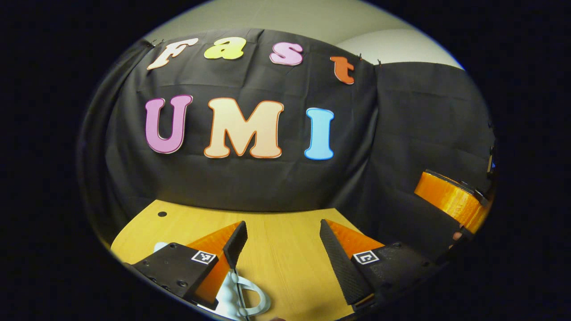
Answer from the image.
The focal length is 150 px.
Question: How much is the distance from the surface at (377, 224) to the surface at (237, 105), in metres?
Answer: 1.089

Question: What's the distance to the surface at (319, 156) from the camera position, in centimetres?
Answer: 71.2

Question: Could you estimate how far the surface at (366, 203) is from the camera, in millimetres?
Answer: 825

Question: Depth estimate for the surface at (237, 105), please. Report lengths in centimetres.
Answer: 54.4

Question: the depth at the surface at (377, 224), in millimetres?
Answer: 700

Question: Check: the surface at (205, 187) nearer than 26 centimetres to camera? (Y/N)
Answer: N

